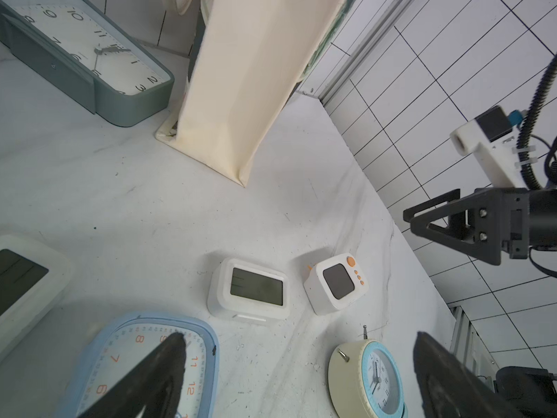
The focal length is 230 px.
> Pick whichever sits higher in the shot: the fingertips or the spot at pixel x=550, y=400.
The fingertips are higher in the shot.
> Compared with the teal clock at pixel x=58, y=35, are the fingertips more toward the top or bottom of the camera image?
The fingertips are nearer the bottom of the camera image than the teal clock at pixel x=58, y=35.
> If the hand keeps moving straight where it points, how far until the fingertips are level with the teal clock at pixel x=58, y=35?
The teal clock at pixel x=58, y=35: 23 centimetres.
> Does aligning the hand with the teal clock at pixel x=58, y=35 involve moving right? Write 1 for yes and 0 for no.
0
